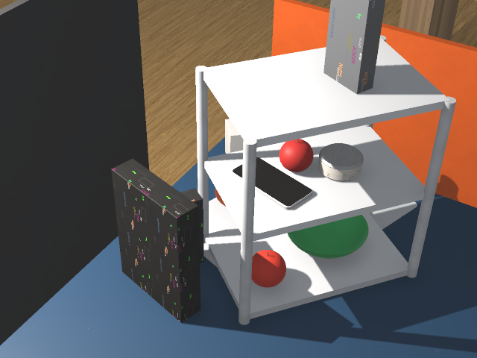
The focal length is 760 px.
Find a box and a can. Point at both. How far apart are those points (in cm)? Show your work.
Box: at (158, 239), depth ≈ 136.0 cm
Can: at (340, 162), depth ≈ 142.9 cm
Gap in the image plane ≈ 36.6 cm
Depth gap = 142.9 - 136.0 = 6.9 cm
Total distance = sqrt(gap in the image plane^2 + depth gap^2) = sqrt(36.6^2 + 6.9^2) = 37.2 cm
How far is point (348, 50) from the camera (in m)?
1.281
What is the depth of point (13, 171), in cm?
173.9
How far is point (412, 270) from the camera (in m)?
1.532
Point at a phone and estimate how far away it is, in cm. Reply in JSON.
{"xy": [276, 185], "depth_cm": 141.3}
